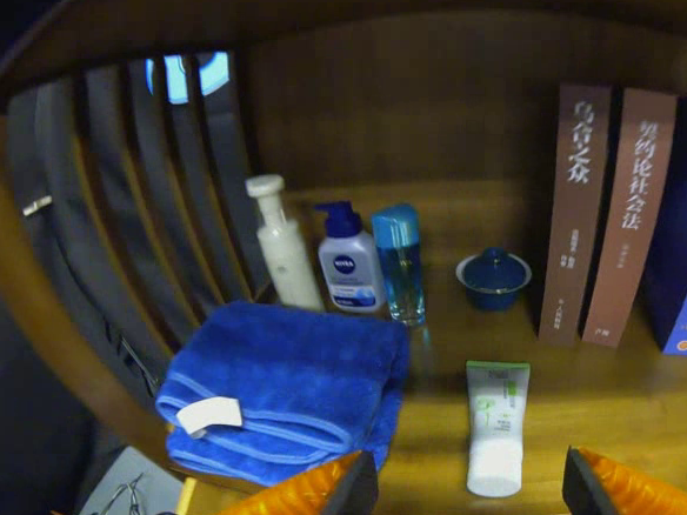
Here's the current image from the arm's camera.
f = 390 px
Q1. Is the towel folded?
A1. Yes, the towel is folded.

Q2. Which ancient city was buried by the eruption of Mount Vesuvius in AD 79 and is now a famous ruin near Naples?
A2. Pompeii

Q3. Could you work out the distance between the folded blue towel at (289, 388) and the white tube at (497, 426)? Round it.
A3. My estimate is 0.16 metres.

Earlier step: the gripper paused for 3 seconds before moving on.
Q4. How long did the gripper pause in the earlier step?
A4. It paused for 3 seconds.

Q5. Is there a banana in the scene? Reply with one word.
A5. No

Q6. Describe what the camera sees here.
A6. A wooden surface holds a folded blue towel, several bottles, a white tube, a small dark blue lidded pot and some upright books. Orange and black gripper fingers show at the bottom edge, and dark slats with wooden strips stand on the left.

